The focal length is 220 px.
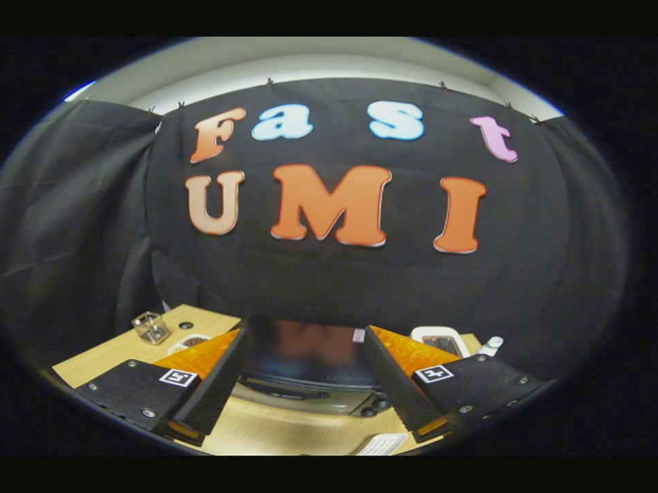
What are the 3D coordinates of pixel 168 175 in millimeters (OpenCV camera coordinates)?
(-731, -395, 804)

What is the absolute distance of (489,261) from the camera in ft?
1.999

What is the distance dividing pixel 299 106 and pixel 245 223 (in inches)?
21.19

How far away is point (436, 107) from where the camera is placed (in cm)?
57.5

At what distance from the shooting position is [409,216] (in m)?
0.641

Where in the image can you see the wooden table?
(97, 359)

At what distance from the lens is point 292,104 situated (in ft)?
2.167

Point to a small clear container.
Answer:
(150,326)

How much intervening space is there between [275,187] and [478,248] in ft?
2.312

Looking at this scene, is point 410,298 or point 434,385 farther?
point 410,298

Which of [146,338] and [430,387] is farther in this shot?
[146,338]

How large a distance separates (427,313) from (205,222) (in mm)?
908

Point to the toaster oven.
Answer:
[306,363]

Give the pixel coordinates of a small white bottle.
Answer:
[490,344]

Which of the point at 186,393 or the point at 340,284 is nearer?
the point at 186,393

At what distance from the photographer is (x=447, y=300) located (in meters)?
0.653

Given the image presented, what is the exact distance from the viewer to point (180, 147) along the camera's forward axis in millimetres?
770

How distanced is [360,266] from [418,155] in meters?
0.447

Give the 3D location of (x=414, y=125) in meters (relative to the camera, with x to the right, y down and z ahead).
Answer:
(0.291, -0.455, 0.600)

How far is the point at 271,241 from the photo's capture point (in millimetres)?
740

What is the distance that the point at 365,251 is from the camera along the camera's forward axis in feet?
2.238
